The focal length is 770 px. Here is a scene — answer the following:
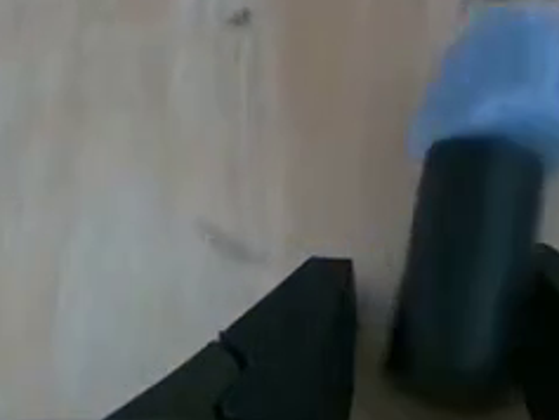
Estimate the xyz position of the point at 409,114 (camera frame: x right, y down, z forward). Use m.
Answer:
(0.020, -0.015, 0.114)

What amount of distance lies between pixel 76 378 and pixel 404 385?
0.05 m

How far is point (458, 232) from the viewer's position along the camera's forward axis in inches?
3.61

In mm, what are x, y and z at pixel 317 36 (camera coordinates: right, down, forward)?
(6, -28, 120)

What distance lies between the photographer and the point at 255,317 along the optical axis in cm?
8.2

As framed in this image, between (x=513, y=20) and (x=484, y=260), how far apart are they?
36 millimetres

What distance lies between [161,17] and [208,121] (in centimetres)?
2.1

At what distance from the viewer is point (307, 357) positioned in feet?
0.24

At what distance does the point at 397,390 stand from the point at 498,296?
22mm

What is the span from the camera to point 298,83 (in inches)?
4.67

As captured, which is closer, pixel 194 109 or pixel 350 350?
pixel 350 350

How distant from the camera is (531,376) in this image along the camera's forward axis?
3.78 inches

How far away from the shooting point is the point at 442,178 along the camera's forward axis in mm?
96

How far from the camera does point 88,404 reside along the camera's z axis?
4.29 inches

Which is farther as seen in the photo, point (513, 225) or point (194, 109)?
point (194, 109)

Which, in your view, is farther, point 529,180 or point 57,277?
point 57,277

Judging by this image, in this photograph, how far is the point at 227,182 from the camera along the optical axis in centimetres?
11.5

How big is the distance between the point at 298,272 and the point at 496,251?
0.95 inches

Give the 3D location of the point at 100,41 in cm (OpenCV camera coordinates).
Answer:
(-2.9, -2.8, 12.6)

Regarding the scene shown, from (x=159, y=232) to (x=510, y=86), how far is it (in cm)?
5.4

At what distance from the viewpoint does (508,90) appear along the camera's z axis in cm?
9.6
